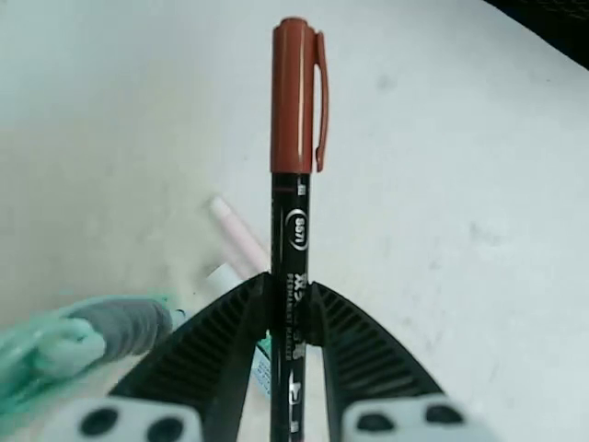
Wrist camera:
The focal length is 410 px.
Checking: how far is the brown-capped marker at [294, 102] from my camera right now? Roughly 12.1cm from the viewpoint.
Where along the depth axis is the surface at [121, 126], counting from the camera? Maybe 28.6cm.
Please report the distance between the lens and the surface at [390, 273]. 29.4cm from the camera.
